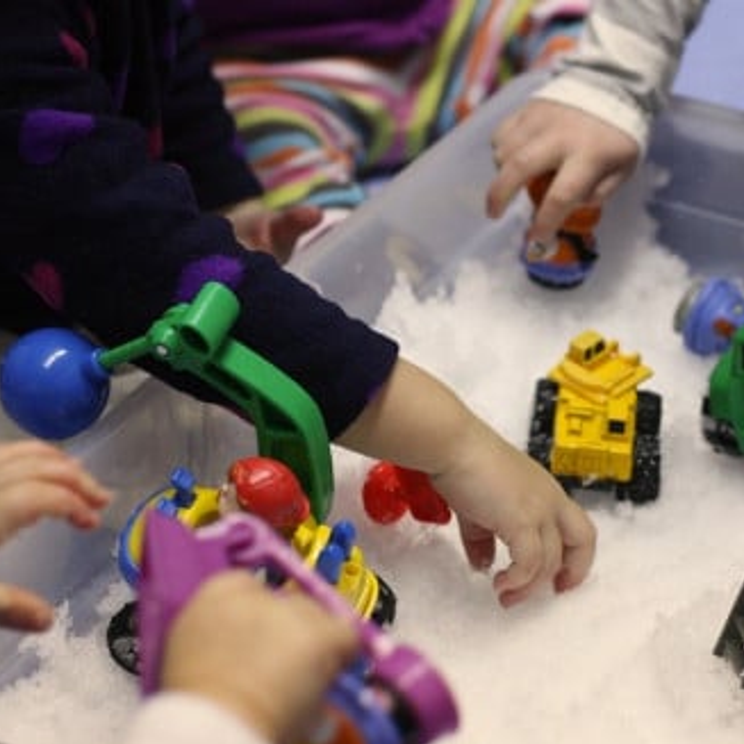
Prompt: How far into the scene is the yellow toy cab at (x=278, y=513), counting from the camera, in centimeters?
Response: Roughly 101.0 centimeters.

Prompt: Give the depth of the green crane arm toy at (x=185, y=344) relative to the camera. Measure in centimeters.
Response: Roughly 98.5 centimeters.

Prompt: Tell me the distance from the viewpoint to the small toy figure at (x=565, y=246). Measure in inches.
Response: Roughly 50.2 inches.

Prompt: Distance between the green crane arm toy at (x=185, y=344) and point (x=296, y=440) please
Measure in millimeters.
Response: Roughly 72 millimeters.

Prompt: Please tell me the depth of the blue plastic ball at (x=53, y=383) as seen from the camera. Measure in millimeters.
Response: Roughly 1001 millimeters.

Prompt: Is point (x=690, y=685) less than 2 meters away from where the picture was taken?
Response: Yes.

